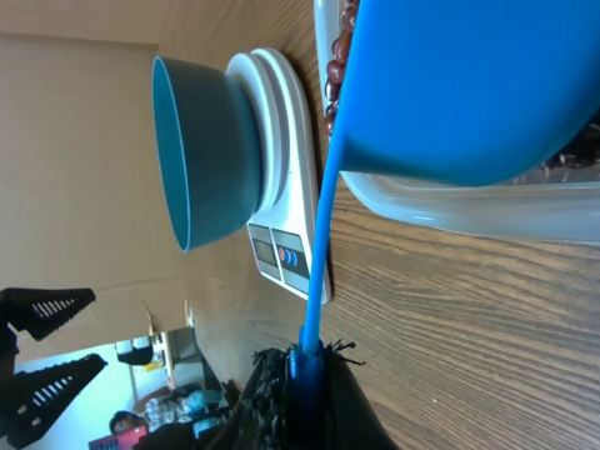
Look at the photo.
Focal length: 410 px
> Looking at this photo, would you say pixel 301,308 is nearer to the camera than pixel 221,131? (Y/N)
N
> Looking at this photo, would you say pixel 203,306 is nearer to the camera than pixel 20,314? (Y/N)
N
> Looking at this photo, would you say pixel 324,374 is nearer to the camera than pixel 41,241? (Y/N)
Y
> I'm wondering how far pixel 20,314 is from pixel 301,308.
28.4 centimetres
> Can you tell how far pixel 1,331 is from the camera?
38.9 centimetres
